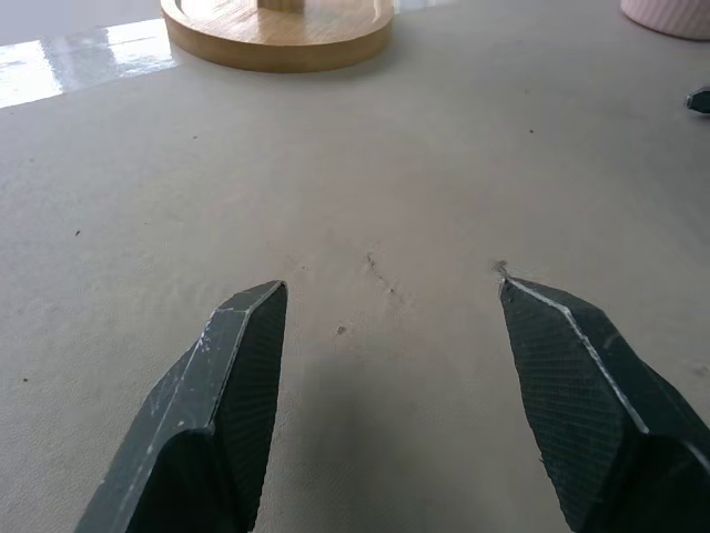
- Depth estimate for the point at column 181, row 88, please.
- Estimated at 19.1 cm.
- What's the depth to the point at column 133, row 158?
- 15.7 cm.
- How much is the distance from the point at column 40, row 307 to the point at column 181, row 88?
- Roughly 11.8 cm.
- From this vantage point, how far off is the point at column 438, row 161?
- About 17.2 cm.
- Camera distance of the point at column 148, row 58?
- About 20.5 cm from the camera.
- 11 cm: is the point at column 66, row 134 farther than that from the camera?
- yep
